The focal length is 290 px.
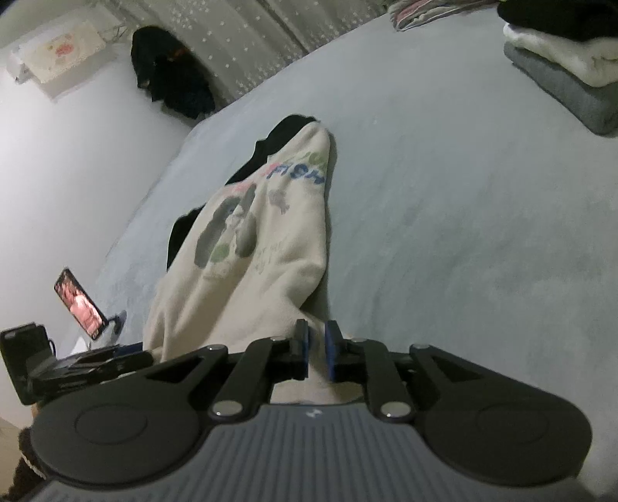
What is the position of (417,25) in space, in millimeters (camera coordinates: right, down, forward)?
(300, -659, 579)

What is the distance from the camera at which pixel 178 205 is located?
2.543ft

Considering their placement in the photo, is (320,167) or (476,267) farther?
(320,167)

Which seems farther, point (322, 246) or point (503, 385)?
point (322, 246)

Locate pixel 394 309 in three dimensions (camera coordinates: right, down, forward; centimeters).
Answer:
(5.9, 3.8, 19.7)

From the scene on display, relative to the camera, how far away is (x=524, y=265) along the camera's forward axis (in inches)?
6.00

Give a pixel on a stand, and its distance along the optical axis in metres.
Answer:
(118, 320), 0.563 metres

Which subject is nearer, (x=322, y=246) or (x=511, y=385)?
(x=511, y=385)

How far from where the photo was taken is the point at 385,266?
224 millimetres

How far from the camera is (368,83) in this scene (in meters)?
0.488

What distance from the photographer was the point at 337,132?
42.5 cm

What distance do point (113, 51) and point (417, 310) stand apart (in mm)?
3148

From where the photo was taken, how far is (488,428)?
43 millimetres

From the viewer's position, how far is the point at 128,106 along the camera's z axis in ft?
6.126

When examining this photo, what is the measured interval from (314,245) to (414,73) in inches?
15.24

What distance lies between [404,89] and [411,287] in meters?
0.358

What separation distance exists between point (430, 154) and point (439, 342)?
198 mm

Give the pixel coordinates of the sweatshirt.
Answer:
(255, 239)

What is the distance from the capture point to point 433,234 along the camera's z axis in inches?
8.43
